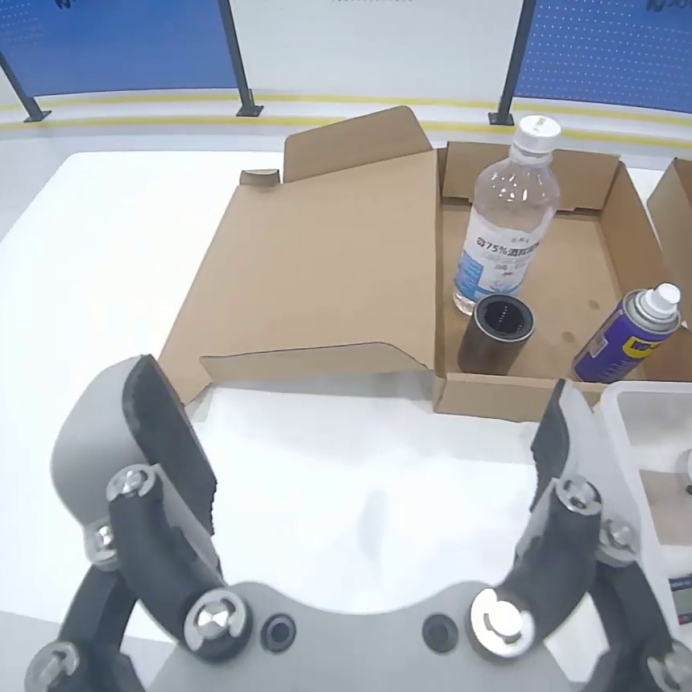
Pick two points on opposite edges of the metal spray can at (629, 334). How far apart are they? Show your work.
Actual size ≈ 4.1 cm
Edges: (609, 316), (650, 353)
Apparent size = √((650 - 609)² + (353 - 316)²) = 55 px
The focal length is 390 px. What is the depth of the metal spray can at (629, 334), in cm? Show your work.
Depth = focal length × actual size / apparent size = 390 × 4.1 / 55 = 29.1 cm
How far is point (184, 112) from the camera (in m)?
2.28
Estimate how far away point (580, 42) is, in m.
1.82
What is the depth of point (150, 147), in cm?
212.9
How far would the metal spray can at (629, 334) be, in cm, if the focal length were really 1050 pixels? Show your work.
Depth = focal length × actual size / apparent size = 1050 × 4.1 / 55 = 78.3 cm
